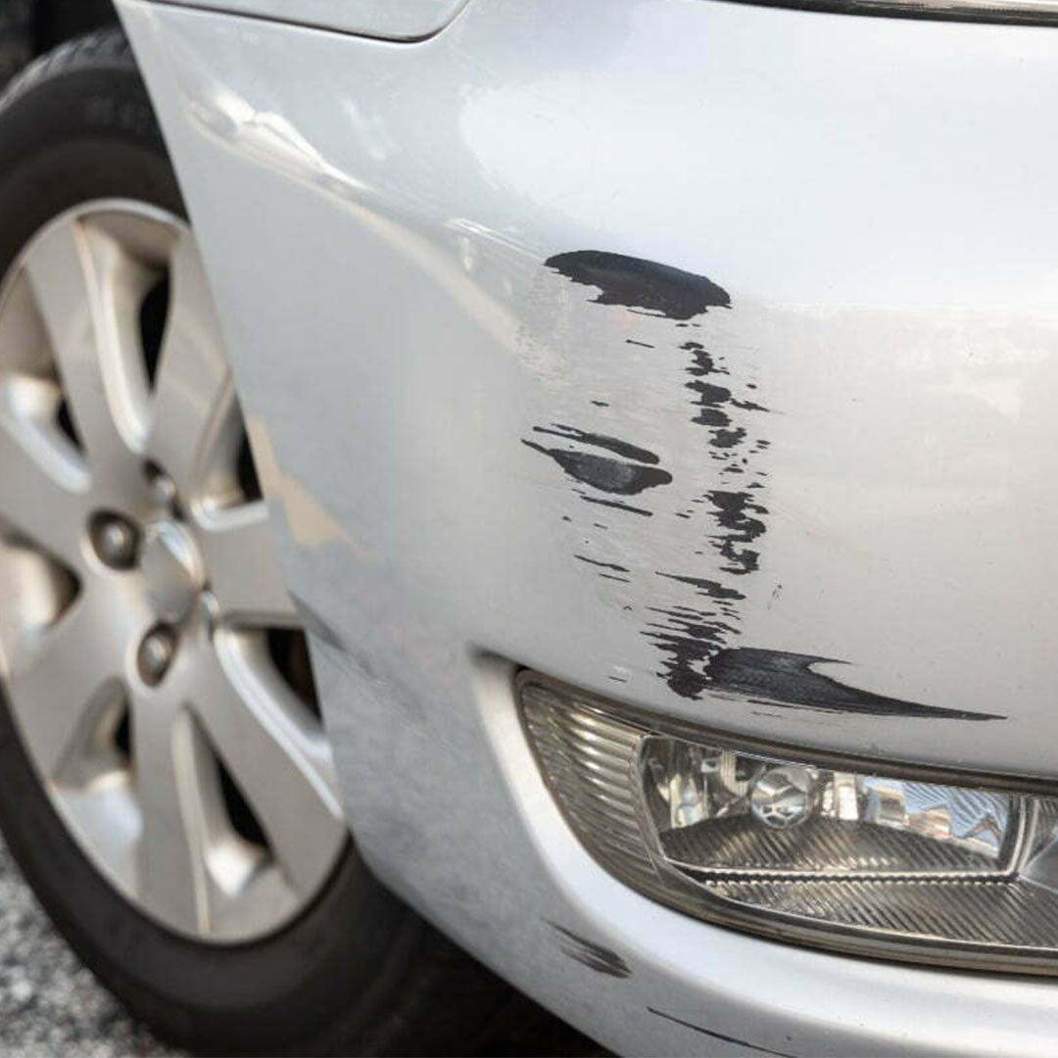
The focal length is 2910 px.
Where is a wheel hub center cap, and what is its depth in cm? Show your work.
Position in the image: (171, 570)
Edges: (166, 521), (177, 622)
Size in pixels = sqrt((177 - 166)^2 + (622 - 521)^2) = 102 px
True size: about 5.5 cm
Distance from the camera = focal length * true size / size in pixels = 2910 * 5.5 / 102 = 156.9 cm
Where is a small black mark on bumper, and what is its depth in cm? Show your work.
Position in the image: (591, 953)
Edges: (548, 925), (631, 976)
Size in pixels = sqrt((631 - 548)^2 + (976 - 925)^2) = 97 px
True size: about 4.4 cm
Distance from the camera = focal length * true size / size in pixels = 2910 * 4.4 / 97 = 132.0 cm
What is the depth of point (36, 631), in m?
1.769
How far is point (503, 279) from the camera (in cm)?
124.7
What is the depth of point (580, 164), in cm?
123.3
